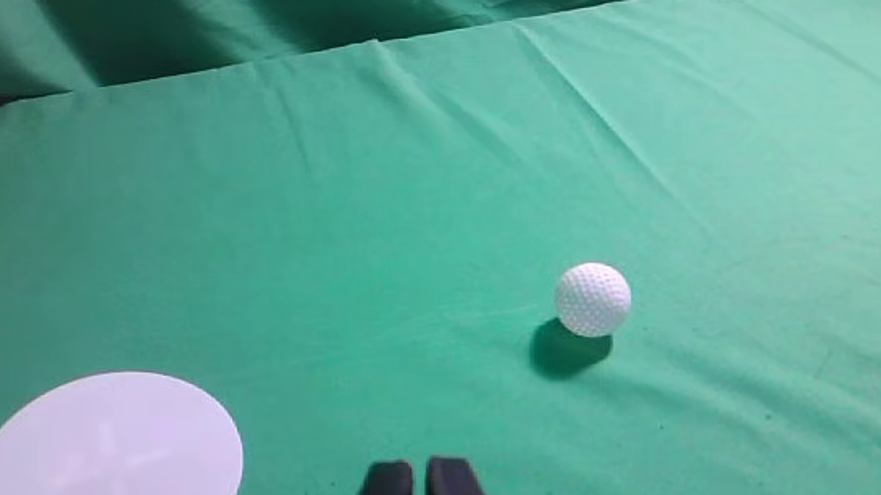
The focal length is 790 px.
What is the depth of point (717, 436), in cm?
38.2
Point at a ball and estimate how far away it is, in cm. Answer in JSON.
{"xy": [592, 294], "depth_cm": 40.8}
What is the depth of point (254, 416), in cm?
40.3
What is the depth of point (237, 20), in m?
0.688
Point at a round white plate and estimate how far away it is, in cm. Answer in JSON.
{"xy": [115, 471], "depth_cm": 37.3}
